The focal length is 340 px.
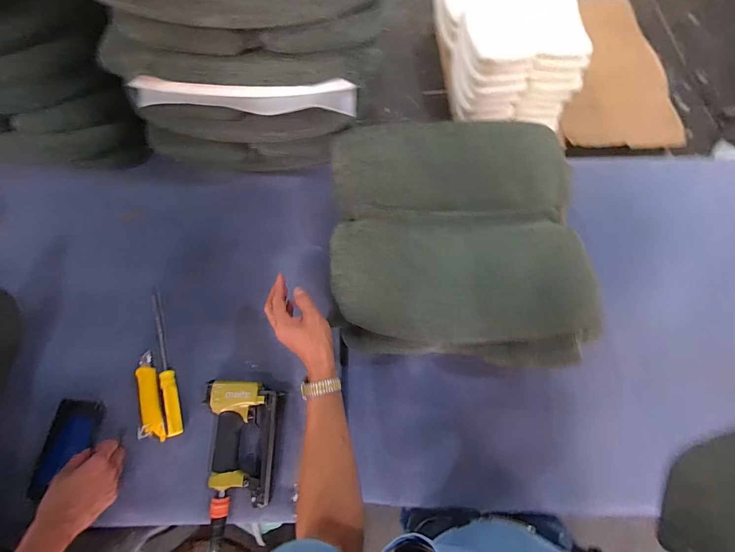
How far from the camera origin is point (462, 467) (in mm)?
629

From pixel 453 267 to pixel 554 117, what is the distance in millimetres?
1389

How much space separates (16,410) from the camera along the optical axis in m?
0.665

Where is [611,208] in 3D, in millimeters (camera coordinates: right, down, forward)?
(580, -160, 808)

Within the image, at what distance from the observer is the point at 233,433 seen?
0.604 meters

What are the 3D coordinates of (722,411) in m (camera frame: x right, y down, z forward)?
(0.707, 0.270, 0.678)

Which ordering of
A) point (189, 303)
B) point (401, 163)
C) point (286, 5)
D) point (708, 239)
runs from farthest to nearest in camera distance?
point (708, 239)
point (189, 303)
point (401, 163)
point (286, 5)

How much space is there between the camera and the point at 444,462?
637 mm

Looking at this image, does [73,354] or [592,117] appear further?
[592,117]

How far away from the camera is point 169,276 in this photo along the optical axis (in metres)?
0.729

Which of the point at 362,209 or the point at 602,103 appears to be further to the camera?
the point at 602,103

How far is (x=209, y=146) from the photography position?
714 millimetres

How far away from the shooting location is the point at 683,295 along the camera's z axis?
773 millimetres

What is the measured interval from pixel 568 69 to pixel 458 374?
1367mm

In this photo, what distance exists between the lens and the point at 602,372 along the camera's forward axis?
0.718 m

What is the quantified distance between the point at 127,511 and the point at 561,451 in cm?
80.5

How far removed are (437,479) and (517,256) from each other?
431 mm

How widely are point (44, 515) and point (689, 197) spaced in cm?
141.7

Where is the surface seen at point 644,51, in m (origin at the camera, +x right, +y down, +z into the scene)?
(1.386, -1.124, 1.704)

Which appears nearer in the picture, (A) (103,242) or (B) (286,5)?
(B) (286,5)

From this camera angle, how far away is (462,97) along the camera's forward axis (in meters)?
1.568

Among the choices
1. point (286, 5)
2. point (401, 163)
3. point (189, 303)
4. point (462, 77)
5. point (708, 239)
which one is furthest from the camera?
point (462, 77)

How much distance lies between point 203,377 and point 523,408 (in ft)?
2.066
